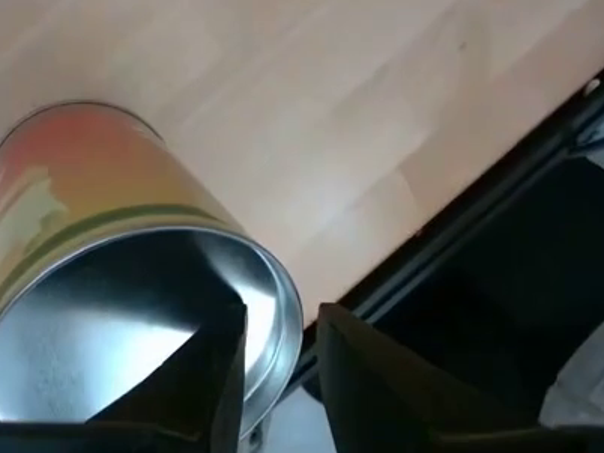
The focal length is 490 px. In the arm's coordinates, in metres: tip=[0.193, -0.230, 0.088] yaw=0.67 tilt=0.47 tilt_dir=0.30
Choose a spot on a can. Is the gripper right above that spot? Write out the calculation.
Can: at (113, 234)
Spot straight below the gripper: (271, 314)
Offset right in the picture ≈ -0.031 m
Offset up in the picture ≈ 0.026 m
Picture right, in the arm's axes = (cos(yaw), sin(yaw)) = (cos(0.67), sin(0.67)) = (0.784, 0.621)
Picture up, in the arm's axes = (-sin(yaw), cos(yaw)) = (-0.621, 0.784)
Move = offset right · picture right + offset up · picture up = -0.031 · (0.784, 0.621) + 0.026 · (-0.621, 0.784) = (-0.040, 0.001) m
New position = tip + move = (0.193, -0.230) + (-0.040, 0.001) = (0.153, -0.229) m
Length of the move = √((-0.040)² + 0.001²) = 0.040 m
Lined up (within 0.02 m)? 0.040 ≥ 0.02, so no
